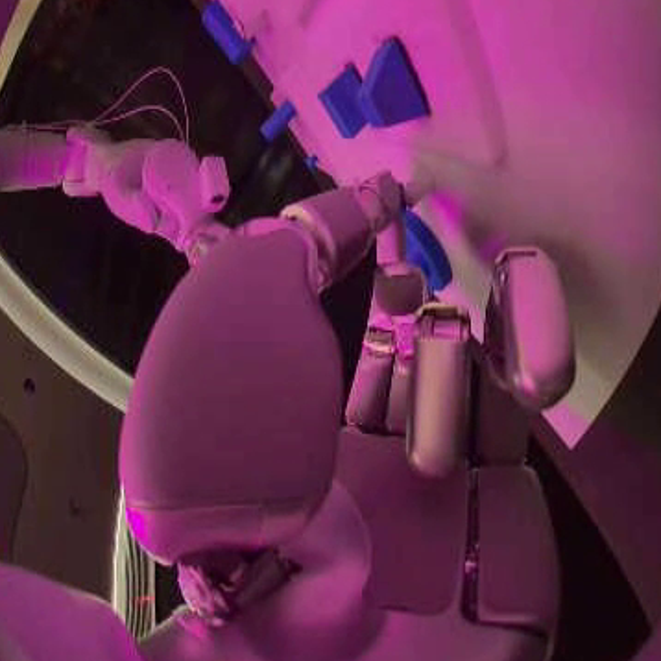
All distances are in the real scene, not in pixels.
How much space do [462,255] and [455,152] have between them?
0.070m

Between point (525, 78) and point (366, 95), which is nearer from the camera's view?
point (525, 78)

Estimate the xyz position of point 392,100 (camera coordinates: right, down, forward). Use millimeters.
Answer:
(18, -52, 57)

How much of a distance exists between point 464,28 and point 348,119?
0.059 metres

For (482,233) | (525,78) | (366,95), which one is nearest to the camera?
(525,78)

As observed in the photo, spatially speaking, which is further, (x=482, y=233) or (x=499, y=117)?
(x=482, y=233)

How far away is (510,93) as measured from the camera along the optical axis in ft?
0.125

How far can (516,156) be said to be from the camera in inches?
1.97

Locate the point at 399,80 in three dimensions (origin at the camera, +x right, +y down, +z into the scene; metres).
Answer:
(0.020, -0.056, 0.054)

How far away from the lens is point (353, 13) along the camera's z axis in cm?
5.3

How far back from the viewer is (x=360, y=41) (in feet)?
0.201

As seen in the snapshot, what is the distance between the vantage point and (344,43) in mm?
70

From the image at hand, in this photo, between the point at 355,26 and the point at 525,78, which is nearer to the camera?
the point at 525,78

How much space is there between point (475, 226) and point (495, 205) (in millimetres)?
22

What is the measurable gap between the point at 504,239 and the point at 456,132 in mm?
43

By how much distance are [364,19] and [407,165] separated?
0.068 metres

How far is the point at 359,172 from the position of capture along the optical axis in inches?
7.37

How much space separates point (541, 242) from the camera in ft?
0.199

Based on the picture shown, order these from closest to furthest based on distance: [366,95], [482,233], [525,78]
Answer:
[525,78]
[366,95]
[482,233]

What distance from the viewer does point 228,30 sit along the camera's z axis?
16.0 cm

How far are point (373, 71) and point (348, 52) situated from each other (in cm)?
3.7

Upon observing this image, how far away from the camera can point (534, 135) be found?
1.59 inches

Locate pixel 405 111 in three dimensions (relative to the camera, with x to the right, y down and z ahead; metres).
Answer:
(0.022, -0.051, 0.059)
